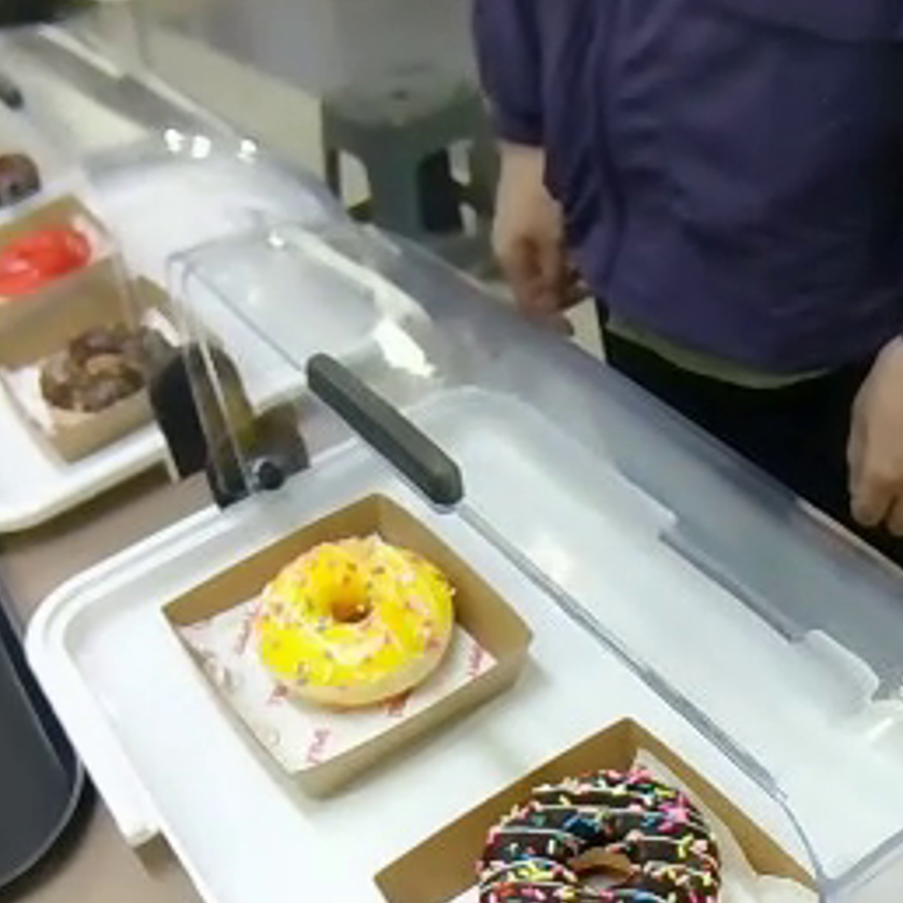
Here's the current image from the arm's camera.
(1) How wide is the yellow donut where the fingers would close on it? Report lengths in centimetres. Leave out the unit.
Solution: 9.0
(2) Distance of the yellow donut from the lens? Report lengths in centimetres. Leave out the unit.
Solution: 60.3
